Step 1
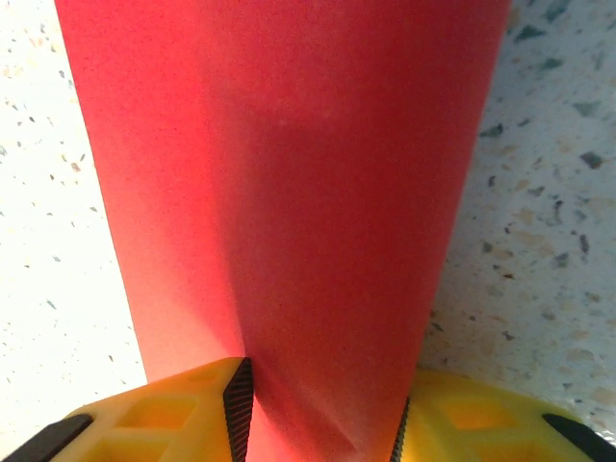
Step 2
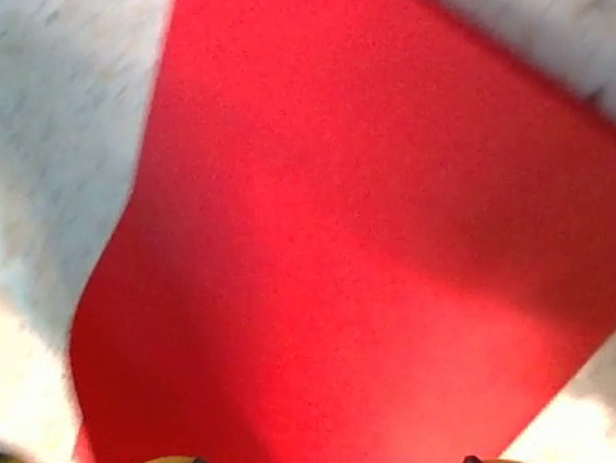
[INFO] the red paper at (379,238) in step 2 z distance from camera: 11.6 centimetres
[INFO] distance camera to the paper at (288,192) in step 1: 6.9 centimetres
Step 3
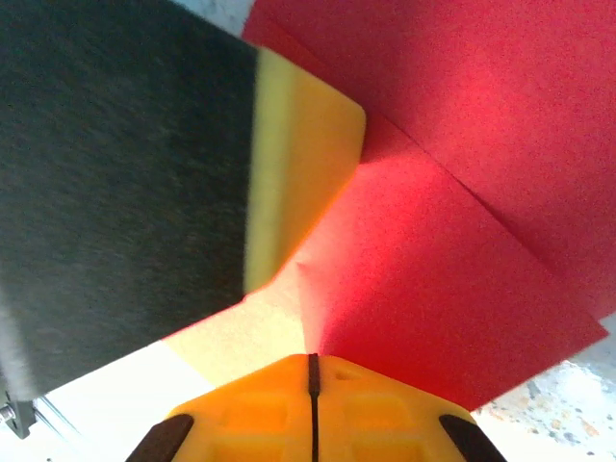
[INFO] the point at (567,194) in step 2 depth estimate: 9.2 centimetres
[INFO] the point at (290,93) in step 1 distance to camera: 6.1 centimetres
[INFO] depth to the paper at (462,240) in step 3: 7.8 centimetres
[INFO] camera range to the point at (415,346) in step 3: 9.1 centimetres
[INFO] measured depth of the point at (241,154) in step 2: 13.2 centimetres
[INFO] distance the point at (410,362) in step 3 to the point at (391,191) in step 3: 4.3 centimetres
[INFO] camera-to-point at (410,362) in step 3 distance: 9.3 centimetres
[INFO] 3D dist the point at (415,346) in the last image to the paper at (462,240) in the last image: 3.0 centimetres
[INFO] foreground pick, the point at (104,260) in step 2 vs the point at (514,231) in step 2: The point at (514,231) in step 2
